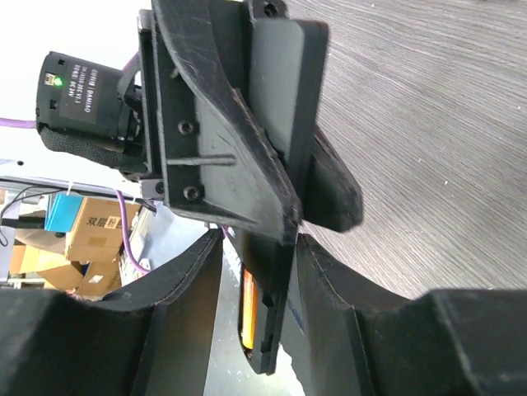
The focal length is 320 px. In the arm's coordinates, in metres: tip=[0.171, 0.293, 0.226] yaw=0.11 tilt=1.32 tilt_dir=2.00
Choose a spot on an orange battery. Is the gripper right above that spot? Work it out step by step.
Orange battery: at (246, 312)
Going straight down, the gripper lands at: (449, 263)
Error right in the picture ≈ -0.011 m
Error up in the picture ≈ -0.034 m
Picture right, in the arm's axes = (cos(yaw), sin(yaw)) = (cos(0.11), sin(0.11)) = (0.994, 0.110)
Picture up, in the arm's axes = (-sin(yaw), cos(yaw)) = (-0.110, 0.994)
Move = error right × picture right + error up × picture up = -0.011 × (0.994, 0.110) + (-0.034) × (-0.110, 0.994) = (-0.007, -0.035) m
Goal = tip + move = (0.171, 0.293) + (-0.007, -0.035) = (0.164, 0.258) m
Distance to move = √((-0.007)² + (-0.035)²) = 0.036 m
Lined up (within 0.02 m)? 0.036 ≥ 0.02, so no
